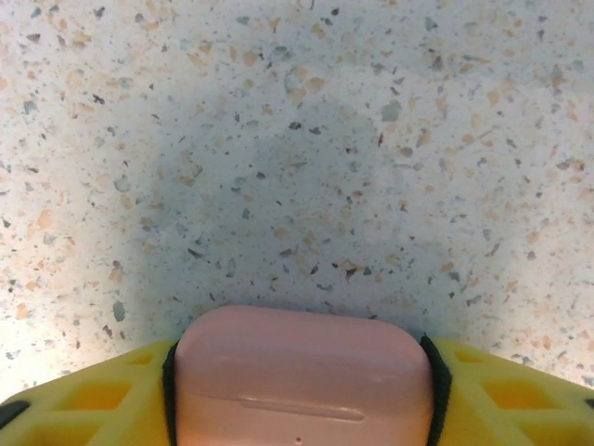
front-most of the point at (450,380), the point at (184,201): the point at (450,380)
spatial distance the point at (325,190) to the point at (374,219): 1.4 centimeters
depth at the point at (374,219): 8.9 centimeters
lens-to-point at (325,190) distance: 8.8 centimeters
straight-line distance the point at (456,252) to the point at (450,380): 3.2 centimeters
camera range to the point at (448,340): 8.6 centimeters
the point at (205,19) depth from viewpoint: 8.2 centimeters
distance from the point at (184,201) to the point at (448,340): 7.2 centimeters
